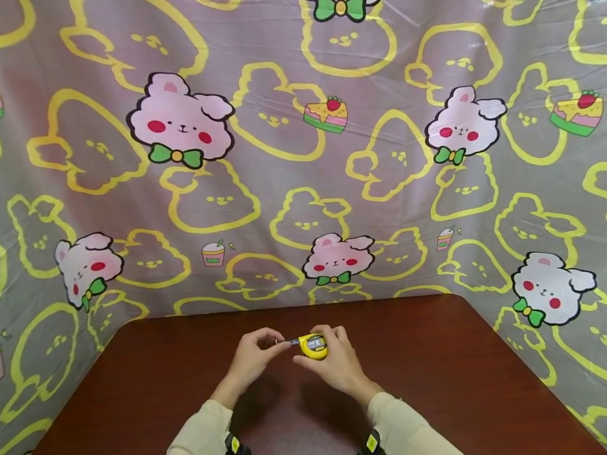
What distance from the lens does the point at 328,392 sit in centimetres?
66.2

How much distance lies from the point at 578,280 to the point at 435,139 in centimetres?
43.1

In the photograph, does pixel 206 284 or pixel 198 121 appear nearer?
pixel 198 121

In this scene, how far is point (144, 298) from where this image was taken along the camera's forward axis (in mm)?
825

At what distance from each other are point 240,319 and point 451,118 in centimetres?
81.3

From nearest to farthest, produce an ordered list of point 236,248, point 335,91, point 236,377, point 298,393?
point 236,377
point 335,91
point 298,393
point 236,248

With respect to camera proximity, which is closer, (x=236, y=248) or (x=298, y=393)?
(x=298, y=393)

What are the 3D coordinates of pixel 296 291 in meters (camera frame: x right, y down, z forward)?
(-0.020, 0.202, 0.847)

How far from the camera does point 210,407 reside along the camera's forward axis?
1.569ft

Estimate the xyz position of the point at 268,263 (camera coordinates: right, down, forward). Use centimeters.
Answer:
(-9.2, 10.6, 78.9)

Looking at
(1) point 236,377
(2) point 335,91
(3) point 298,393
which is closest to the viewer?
(1) point 236,377

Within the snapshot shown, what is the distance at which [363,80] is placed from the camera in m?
0.58

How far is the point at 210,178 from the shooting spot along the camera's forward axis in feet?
2.19

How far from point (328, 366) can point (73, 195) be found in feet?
2.14

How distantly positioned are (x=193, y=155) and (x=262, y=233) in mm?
242

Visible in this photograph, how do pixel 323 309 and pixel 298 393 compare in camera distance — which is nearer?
pixel 298 393

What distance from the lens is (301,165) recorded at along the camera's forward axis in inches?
25.57

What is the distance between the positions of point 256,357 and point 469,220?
65.9 centimetres

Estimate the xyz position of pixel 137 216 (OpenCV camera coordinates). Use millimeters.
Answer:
(-368, -27, 691)

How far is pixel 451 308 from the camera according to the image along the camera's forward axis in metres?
0.86

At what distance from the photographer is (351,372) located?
1.680 ft

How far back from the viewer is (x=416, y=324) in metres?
0.83

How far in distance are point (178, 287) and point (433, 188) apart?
716 millimetres
